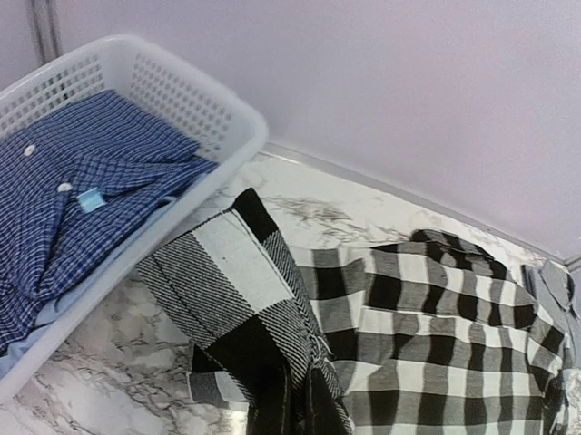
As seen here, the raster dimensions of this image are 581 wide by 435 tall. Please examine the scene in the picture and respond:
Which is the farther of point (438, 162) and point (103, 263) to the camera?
point (438, 162)

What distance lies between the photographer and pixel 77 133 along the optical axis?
0.264 metres

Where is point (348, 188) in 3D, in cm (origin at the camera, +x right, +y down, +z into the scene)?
(7.3, -4.9, 42.7)

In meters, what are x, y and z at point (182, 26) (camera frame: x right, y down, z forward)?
(-0.133, -0.229, 0.289)

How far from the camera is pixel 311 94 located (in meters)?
0.358

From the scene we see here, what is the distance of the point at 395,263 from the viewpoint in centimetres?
36.5

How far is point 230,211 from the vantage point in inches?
4.23

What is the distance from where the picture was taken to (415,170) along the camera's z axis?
1.452 feet

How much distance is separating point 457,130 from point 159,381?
45.9 centimetres

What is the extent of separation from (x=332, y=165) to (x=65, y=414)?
454 millimetres

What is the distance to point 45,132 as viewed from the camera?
24.5 centimetres

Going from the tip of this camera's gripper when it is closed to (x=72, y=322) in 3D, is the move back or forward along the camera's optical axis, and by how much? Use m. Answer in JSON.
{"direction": "forward", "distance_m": 0.057}

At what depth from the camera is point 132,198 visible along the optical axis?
22.2 centimetres

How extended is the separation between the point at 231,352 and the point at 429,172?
43.6 centimetres

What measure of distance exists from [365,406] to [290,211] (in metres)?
0.245

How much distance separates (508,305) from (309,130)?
1.439 ft

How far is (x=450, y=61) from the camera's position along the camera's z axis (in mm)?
285

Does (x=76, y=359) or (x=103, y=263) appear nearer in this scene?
(x=103, y=263)

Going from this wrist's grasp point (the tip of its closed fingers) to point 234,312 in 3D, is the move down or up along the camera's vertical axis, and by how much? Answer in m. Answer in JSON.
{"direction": "up", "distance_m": 0.026}

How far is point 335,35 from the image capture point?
28.8 cm

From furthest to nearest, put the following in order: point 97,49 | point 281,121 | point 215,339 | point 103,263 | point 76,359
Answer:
point 281,121 > point 97,49 > point 76,359 > point 103,263 > point 215,339

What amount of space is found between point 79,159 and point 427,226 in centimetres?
46.5

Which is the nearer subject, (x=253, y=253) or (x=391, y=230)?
(x=253, y=253)

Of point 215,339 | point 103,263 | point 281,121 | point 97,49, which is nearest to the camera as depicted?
point 215,339

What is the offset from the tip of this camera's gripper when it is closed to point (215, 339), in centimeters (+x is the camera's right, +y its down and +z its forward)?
(-2.6, -1.7, -0.5)

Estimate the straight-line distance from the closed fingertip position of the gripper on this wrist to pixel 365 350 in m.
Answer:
0.252

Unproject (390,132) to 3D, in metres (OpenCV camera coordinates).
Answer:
(0.128, -0.123, 0.390)
